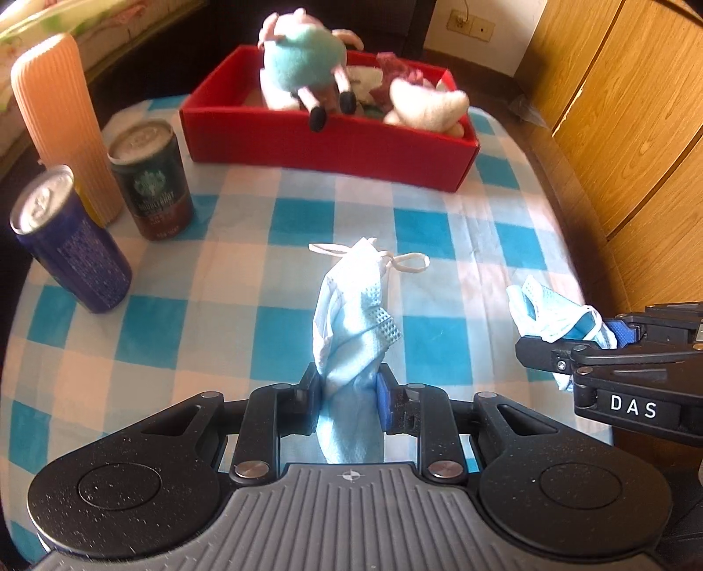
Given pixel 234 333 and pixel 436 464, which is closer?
pixel 436 464

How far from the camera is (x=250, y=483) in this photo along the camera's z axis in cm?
5.7

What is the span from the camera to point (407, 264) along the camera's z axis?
0.898 ft

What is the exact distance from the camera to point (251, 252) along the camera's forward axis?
0.259m

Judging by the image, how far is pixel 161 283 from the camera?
233mm

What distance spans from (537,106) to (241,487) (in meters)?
1.214

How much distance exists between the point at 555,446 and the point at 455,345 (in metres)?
0.190

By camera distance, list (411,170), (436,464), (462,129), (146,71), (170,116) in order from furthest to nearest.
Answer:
(146,71) → (170,116) → (411,170) → (462,129) → (436,464)

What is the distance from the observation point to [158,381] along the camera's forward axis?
0.200 meters

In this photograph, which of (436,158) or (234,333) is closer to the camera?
(234,333)

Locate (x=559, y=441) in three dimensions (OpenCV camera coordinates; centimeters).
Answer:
(5.0, 3.5, 6.2)

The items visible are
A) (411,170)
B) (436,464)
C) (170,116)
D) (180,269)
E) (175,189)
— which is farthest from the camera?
(170,116)

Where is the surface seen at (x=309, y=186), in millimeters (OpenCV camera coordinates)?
(-39, -107, 301)

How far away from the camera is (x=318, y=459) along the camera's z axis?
19.6 cm

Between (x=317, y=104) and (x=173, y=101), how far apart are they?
271 millimetres

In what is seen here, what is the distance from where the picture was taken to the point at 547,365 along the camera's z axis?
0.471 feet

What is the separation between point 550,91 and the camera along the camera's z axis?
0.741 m

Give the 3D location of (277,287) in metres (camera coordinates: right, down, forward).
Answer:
(-0.056, -0.008, 0.248)

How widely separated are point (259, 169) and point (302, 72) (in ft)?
0.356

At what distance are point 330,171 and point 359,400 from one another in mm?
245

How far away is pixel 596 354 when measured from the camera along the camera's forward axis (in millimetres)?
115

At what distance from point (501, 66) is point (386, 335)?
133.8cm
